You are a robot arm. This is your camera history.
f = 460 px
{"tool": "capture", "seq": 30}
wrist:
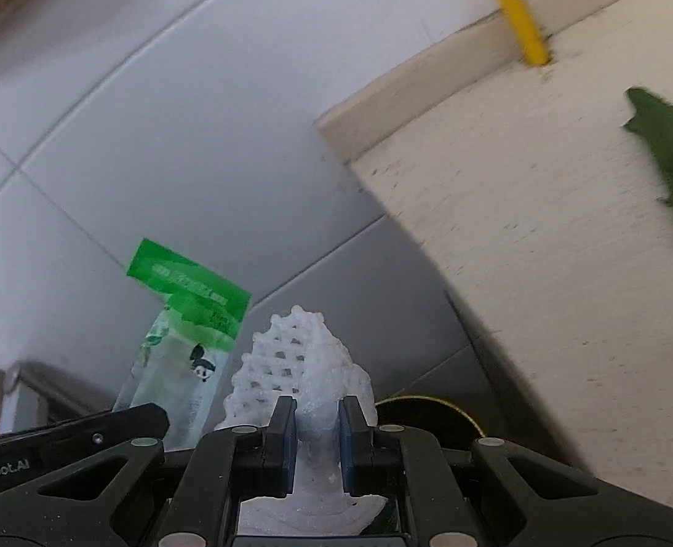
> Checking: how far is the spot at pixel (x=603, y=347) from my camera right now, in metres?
0.166 m
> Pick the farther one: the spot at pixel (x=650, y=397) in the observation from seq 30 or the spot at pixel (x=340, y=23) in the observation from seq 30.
the spot at pixel (x=340, y=23) in the observation from seq 30
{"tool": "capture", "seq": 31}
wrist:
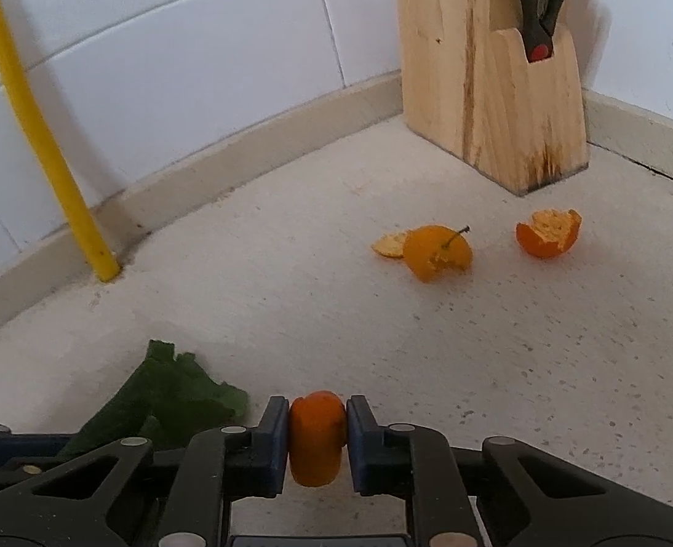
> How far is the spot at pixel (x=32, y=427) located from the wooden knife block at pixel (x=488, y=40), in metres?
0.362 m
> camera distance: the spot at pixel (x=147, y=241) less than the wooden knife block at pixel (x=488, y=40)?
no
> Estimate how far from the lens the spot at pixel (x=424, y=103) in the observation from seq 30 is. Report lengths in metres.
0.354 m
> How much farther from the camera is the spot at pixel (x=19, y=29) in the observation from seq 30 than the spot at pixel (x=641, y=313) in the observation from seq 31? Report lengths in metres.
0.040 m
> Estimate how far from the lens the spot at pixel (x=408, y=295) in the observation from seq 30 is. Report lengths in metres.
0.483 m
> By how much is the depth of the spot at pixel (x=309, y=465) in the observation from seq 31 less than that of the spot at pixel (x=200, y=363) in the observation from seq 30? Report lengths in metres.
0.109 m
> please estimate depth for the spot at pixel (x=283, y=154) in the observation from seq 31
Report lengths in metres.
0.396 m
